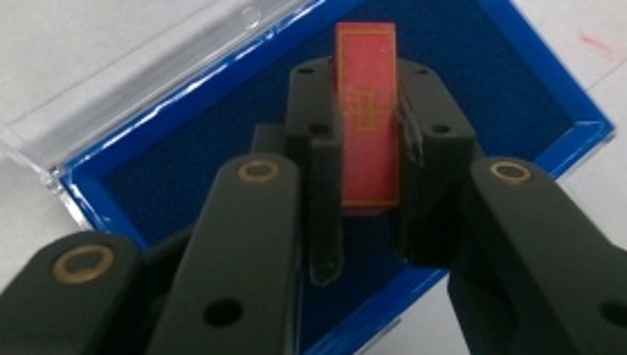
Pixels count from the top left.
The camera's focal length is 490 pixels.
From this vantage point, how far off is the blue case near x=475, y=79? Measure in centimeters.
14
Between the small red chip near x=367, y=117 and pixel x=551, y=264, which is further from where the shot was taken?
small red chip near x=367, y=117
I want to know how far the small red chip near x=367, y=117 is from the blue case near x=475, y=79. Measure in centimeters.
6
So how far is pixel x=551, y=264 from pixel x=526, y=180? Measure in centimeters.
2
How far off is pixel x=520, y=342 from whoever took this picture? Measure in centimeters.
6
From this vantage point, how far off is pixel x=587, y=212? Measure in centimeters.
15
